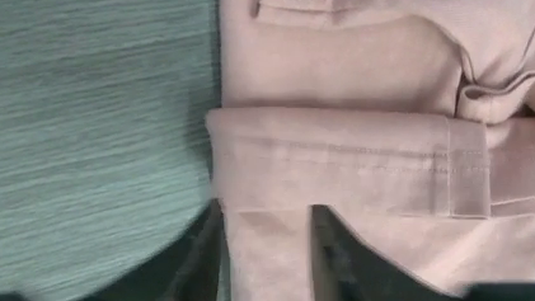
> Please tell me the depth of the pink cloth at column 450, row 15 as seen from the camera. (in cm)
Around 19.3cm
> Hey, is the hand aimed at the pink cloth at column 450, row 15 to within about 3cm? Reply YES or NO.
NO
